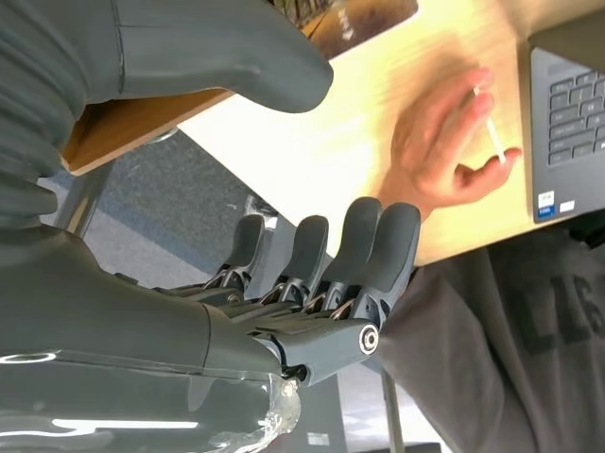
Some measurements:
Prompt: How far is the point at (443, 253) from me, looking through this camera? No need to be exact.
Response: 0.59 m

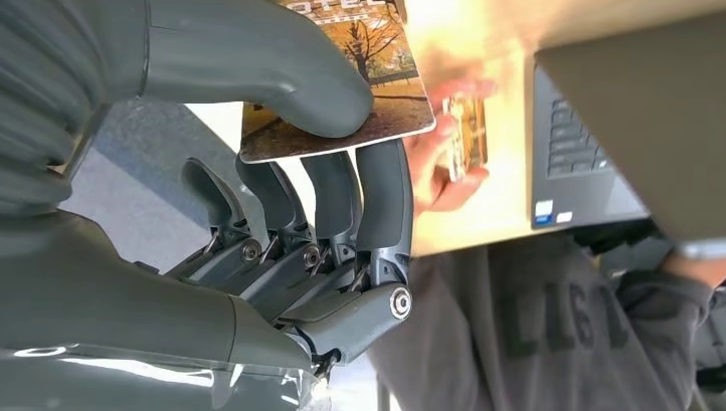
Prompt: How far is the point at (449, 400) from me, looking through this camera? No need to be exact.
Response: 0.57 m

